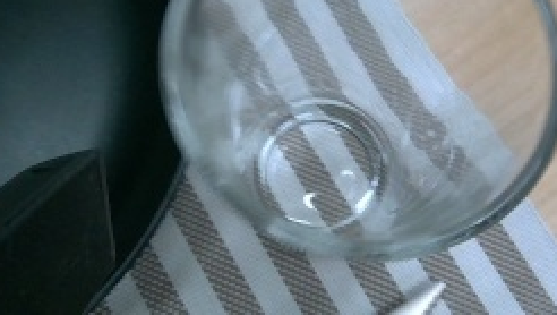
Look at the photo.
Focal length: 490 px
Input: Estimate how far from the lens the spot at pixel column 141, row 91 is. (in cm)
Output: 18 cm
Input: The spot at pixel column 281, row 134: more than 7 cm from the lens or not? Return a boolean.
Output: True
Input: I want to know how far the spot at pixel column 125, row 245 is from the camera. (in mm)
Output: 154 mm
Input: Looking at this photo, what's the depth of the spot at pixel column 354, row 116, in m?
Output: 0.18 m
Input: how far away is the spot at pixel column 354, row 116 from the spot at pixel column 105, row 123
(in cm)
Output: 9 cm
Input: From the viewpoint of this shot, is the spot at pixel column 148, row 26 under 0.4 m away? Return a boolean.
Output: True
